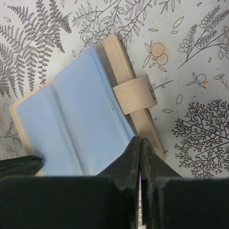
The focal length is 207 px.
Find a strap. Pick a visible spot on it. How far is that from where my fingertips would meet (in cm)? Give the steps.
Where the fingertips would meet: at (140, 142), depth: about 14.9 cm
Strap: at (134, 94), depth: about 14.4 cm
Ahead = object depth - fingertip depth = 14.4 - 14.9 = -0.5 cm
Right of the fingertips: about -0.4 cm
Down from the fingertips: about -3.4 cm
Distance = sqrt(ahead^2 + right^2 + down^2) = sqrt((-0.5)^2 + (-0.4)^2 + (-3.4)^2) = 3.5 cm
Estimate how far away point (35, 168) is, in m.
0.21
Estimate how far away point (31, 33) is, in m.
0.20
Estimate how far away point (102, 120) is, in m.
0.16
